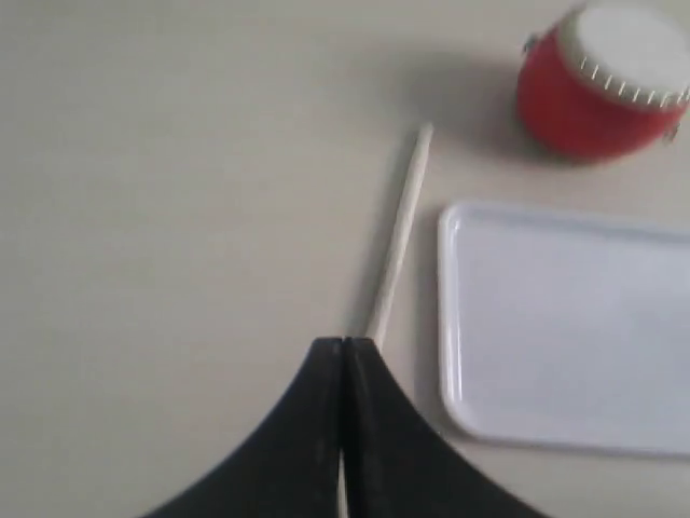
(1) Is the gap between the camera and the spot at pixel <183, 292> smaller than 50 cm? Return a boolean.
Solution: true
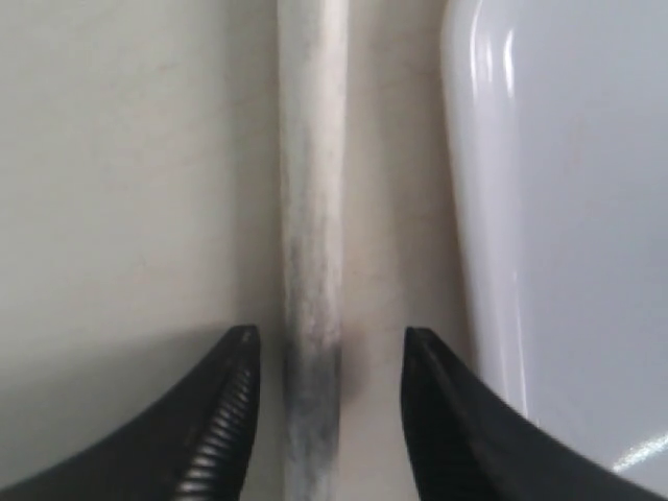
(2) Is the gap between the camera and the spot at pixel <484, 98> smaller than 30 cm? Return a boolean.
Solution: true
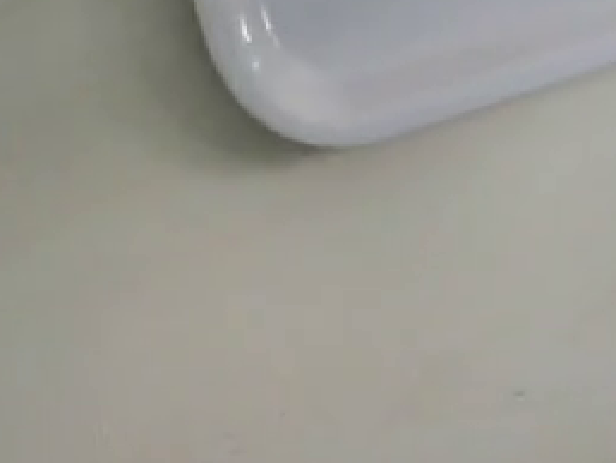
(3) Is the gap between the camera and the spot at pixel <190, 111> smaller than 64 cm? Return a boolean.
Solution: true
